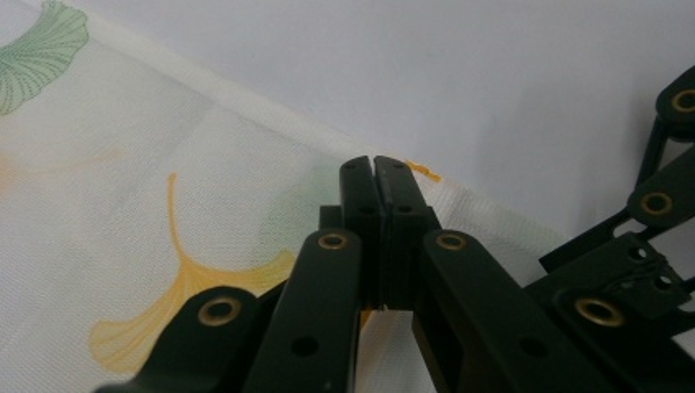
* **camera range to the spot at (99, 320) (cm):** 9.8
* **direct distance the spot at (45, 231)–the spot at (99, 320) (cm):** 3.4
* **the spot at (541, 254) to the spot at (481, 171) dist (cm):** 3.5
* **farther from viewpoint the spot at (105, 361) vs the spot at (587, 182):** spot at (587, 182)
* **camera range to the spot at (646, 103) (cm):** 15.4
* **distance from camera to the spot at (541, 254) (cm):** 11.7
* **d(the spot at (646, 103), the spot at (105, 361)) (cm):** 22.0
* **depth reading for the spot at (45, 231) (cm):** 10.7
